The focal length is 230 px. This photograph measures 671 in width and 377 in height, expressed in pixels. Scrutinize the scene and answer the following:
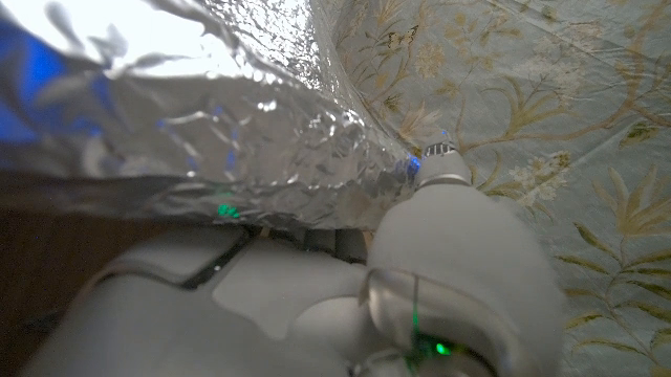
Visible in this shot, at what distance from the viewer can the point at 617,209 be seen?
0.34 metres

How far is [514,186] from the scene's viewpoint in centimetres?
41.6

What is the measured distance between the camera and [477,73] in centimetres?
48.7

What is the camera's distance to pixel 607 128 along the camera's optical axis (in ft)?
1.21

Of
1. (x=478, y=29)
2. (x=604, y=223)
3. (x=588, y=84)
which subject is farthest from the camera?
(x=478, y=29)

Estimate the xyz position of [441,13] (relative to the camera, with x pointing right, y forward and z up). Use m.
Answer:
(0.246, 0.565, 0.411)

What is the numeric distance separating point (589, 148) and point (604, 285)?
195mm

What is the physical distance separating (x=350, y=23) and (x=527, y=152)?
2.071 ft

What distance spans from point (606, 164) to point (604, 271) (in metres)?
0.15

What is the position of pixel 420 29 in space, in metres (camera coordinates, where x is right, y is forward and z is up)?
(0.203, 0.587, 0.388)

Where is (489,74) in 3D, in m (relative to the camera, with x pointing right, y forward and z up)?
(0.303, 0.475, 0.229)

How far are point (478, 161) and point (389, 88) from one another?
0.950 feet

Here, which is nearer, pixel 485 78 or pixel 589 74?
pixel 589 74

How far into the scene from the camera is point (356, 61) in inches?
27.84

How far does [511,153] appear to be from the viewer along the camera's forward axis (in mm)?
428

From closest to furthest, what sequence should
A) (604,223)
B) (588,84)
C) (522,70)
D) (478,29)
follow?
(604,223) < (588,84) < (522,70) < (478,29)

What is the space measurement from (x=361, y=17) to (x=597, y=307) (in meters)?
0.83

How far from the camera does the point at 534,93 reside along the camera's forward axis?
427 millimetres

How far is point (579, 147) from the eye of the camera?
38.1cm

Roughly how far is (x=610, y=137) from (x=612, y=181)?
0.215ft

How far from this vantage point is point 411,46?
0.59 m

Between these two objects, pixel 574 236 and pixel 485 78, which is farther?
pixel 485 78
